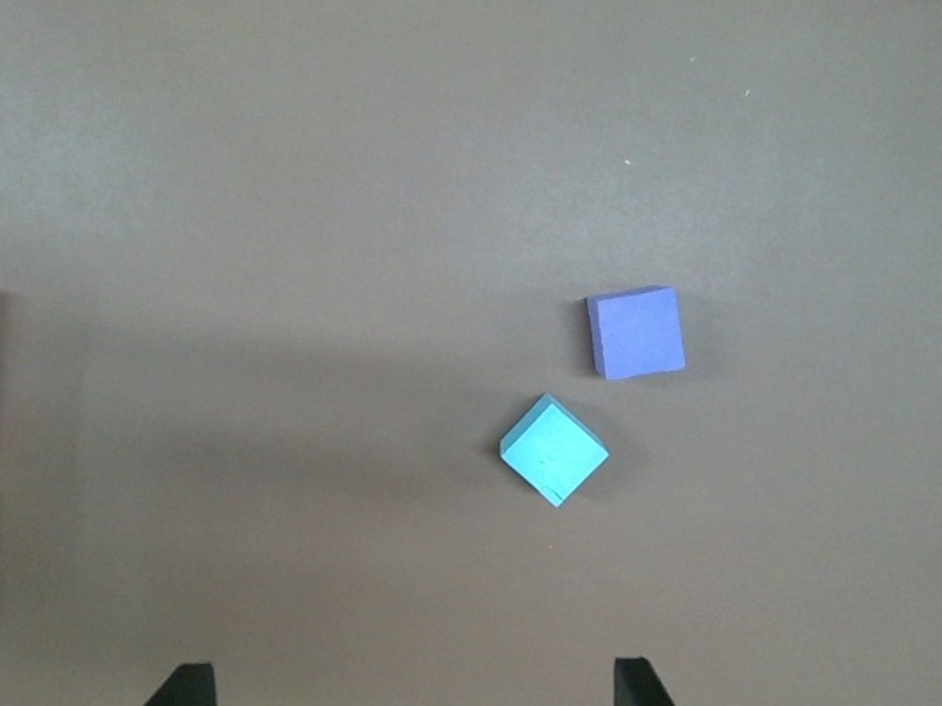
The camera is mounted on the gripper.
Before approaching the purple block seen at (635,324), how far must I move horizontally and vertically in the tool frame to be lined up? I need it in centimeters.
right: 14.2 cm, then up: 9.2 cm
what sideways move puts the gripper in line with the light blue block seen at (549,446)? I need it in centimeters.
right: 8.2 cm
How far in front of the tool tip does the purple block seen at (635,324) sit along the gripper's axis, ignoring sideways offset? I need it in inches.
approx. 13.7 in
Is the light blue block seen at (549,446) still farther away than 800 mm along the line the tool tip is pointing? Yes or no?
no
